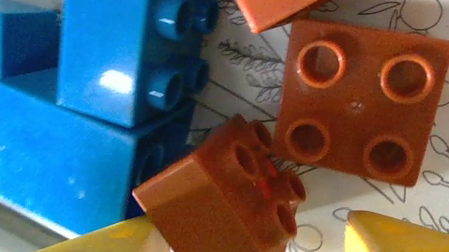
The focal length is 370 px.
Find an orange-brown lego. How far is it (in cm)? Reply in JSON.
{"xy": [364, 86], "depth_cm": 7.5}
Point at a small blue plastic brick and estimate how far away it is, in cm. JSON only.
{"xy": [141, 9], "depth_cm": 7.3}
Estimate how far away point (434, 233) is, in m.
0.076
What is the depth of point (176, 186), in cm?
7.6
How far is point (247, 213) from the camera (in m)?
0.077
